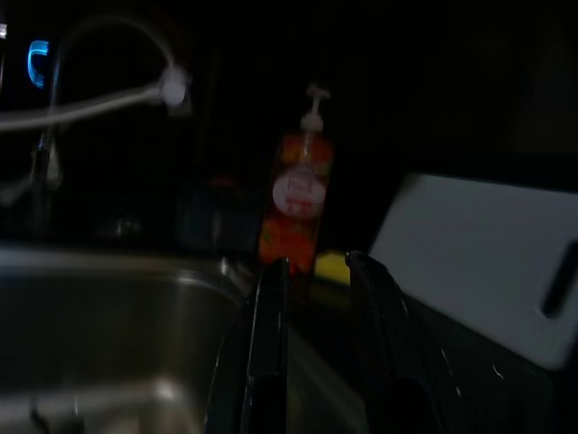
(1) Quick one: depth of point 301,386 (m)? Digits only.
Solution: 0.337
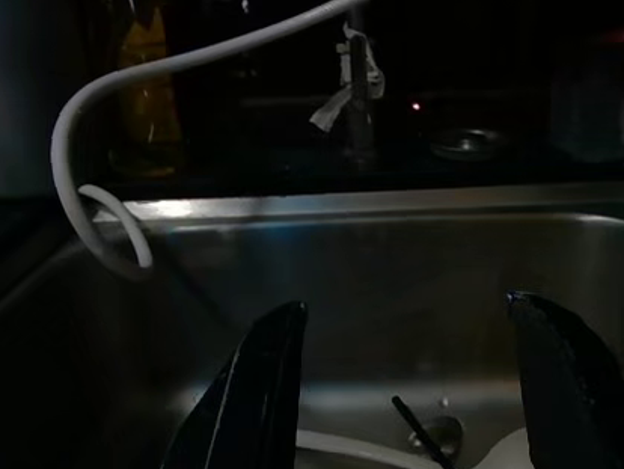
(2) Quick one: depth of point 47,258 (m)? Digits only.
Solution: 0.520
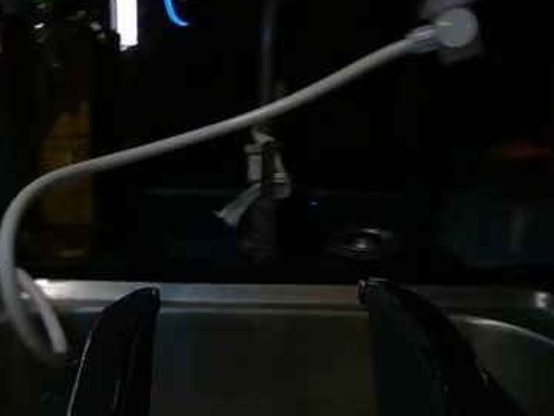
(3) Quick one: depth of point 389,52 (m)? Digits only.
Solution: 0.498
